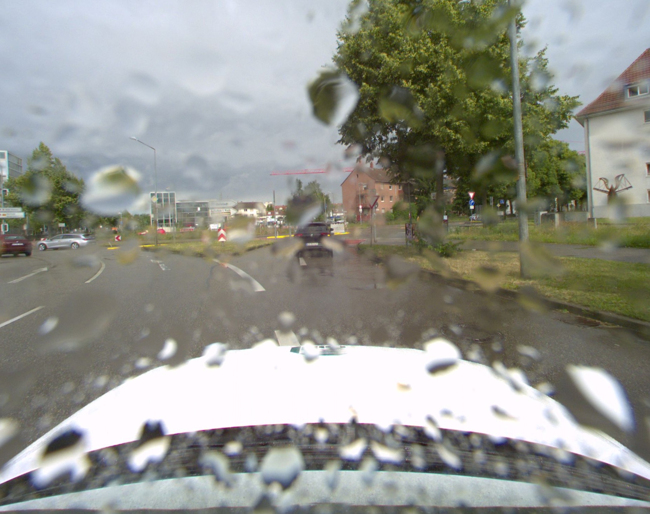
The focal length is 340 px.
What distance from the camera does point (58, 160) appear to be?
48859 mm

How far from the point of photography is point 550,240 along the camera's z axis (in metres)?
15.6

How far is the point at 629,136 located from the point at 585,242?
32.3 metres

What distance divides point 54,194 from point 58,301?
5270 centimetres

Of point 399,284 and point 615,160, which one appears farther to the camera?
point 615,160

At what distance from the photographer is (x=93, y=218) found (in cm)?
6742

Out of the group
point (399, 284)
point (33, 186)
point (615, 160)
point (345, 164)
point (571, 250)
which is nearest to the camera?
point (399, 284)

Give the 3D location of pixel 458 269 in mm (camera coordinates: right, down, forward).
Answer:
(3585, 294, 9338)

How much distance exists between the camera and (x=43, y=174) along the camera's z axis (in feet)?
152

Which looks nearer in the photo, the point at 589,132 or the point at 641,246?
the point at 641,246

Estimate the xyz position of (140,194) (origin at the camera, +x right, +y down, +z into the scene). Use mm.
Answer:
(-13777, -4579, 24319)

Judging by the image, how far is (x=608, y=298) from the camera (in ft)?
18.2

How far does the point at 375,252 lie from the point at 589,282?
25.9 feet

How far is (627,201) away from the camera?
3642 centimetres

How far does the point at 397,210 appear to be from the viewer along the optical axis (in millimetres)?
72947

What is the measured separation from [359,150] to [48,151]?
56.3 metres

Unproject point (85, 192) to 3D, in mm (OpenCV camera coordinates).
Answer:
(-38185, -10119, 51831)

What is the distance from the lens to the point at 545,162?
224ft

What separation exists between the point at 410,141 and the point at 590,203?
122 feet

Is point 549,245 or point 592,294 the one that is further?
point 549,245

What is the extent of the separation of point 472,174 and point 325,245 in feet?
23.1

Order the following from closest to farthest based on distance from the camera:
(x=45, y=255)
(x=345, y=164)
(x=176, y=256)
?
1. (x=345, y=164)
2. (x=176, y=256)
3. (x=45, y=255)

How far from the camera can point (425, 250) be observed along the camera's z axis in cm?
1281
